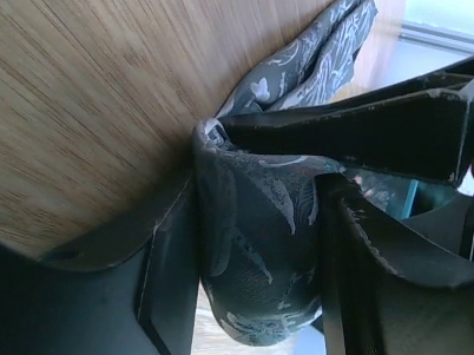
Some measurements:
Operator: Is the fabric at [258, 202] positioned less than 2.3 cm from the arm's fingertips?
Robot: no
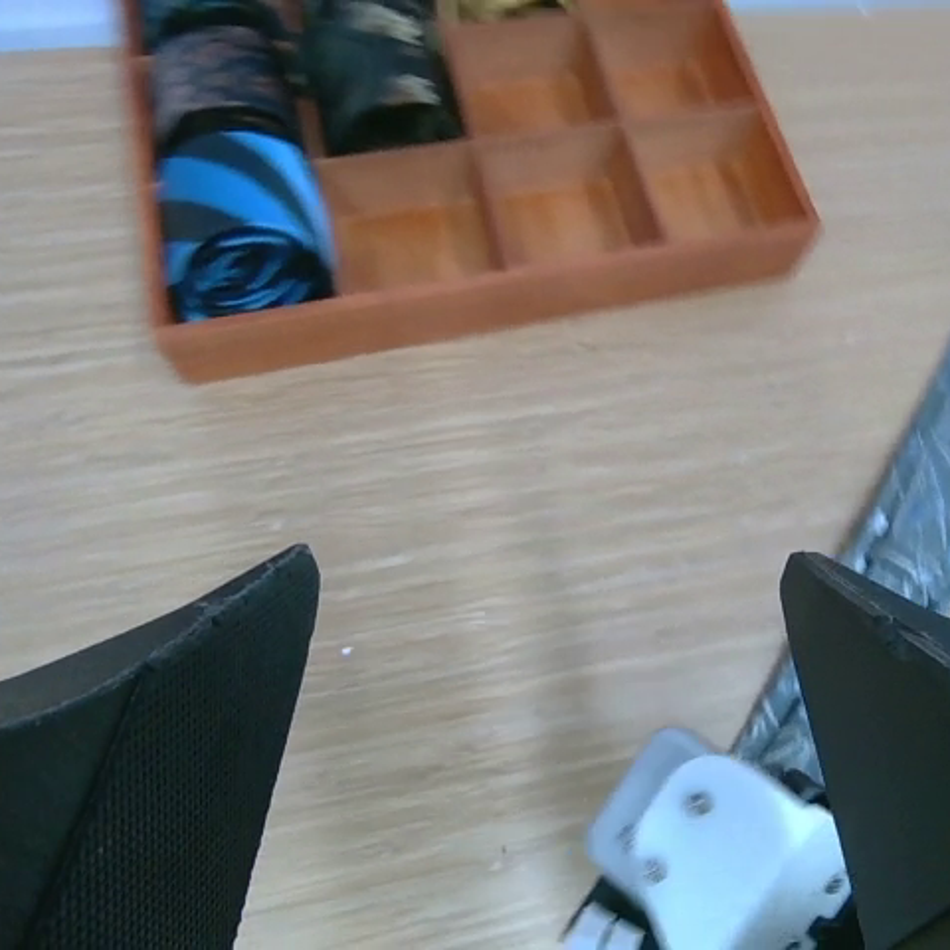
Operator: Is the small roll at [218, 78] positioned less than 70 cm from the arm's fingertips?
Robot: yes
